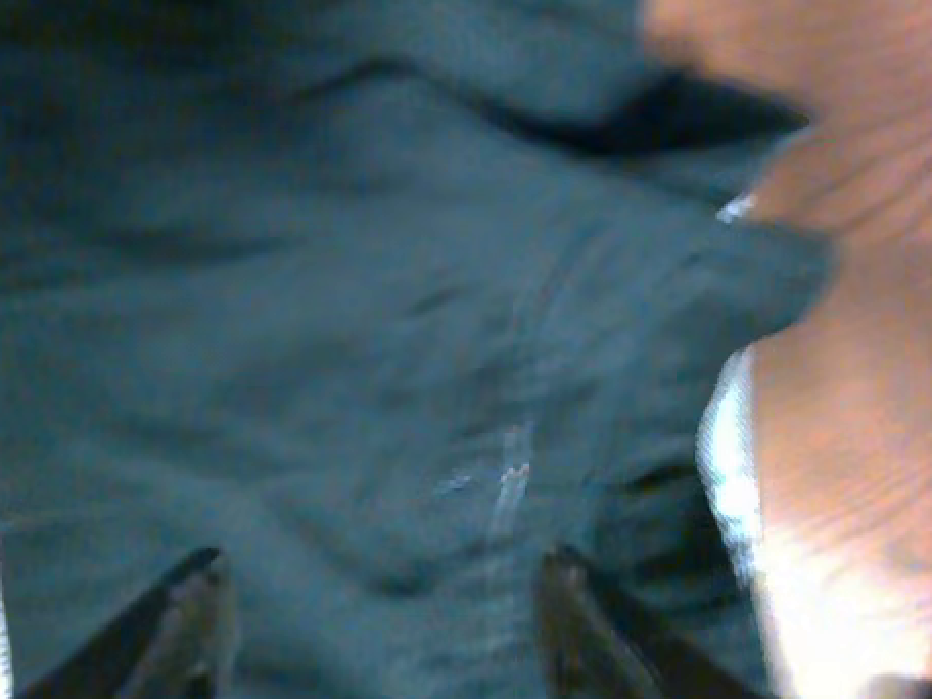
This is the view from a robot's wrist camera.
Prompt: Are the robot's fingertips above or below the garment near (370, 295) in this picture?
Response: below

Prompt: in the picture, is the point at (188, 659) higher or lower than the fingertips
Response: lower

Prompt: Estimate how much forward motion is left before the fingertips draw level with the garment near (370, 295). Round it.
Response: about 6 inches

